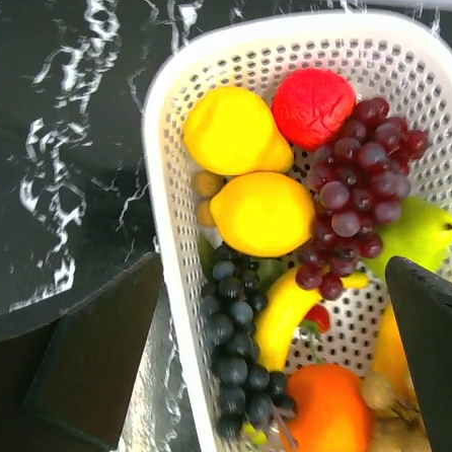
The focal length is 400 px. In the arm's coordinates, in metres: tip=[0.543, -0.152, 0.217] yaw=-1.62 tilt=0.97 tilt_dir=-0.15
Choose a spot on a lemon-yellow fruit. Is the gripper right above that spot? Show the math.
Lemon-yellow fruit: at (262, 211)
Where the gripper would land: (247, 256)
Error right in the picture ≈ 0.010 m
Error up in the picture ≈ 0.033 m
Picture right, in the arm's axes = (cos(yaw), sin(yaw)) = (cos(-1.62), sin(-1.62)) = (-0.049, -0.999)
Picture up, in the arm's axes = (-sin(yaw), cos(yaw)) = (0.999, -0.049)
Move = error right × picture right + error up × picture up = 0.010 × (-0.049, -0.999) + 0.033 × (0.999, -0.049) = (0.032, -0.012) m
Target = tip + move = (0.543, -0.152) + (0.032, -0.012) = (0.575, -0.164) m
Length of the move = √(0.032² + (-0.012)²) = 0.034 m
Lined up (within 0.02 m)? 0.034 ≥ 0.02, so no
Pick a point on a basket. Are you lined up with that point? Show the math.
Basket: at (386, 54)
Where the gripper would land: (247, 256)
Error right in the picture ≈ 0.107 m
Error up in the picture ≈ 0.161 m
Picture right, in the arm's axes = (cos(yaw), sin(yaw)) = (cos(-1.62), sin(-1.62)) = (-0.049, -0.999)
Picture up, in the arm's axes = (-sin(yaw), cos(yaw)) = (0.999, -0.049)
Move = error right × picture right + error up × picture up = 0.107 × (-0.049, -0.999) + 0.161 × (0.999, -0.049) = (0.156, -0.115) m
Target = tip + move = (0.543, -0.152) + (0.156, -0.115) = (0.699, -0.267) m
Length of the move = √(0.156² + (-0.115)²) = 0.194 m
Lined up (within 0.02 m)? 0.194 ≥ 0.02, so no
